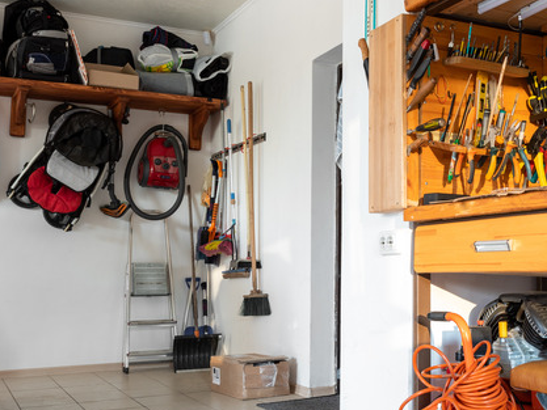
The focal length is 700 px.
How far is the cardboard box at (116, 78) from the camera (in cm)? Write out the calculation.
Edge pixels: (87, 76), (139, 77)
Physical size ≈ 37.4 cm
Size in the image = √((139 − 87)² + (77 − 76)²) = 52 px
Distance from the camera = focal length × physical size ÷ size in the image = 700 × 37.4 ÷ 52 = 503.5 cm
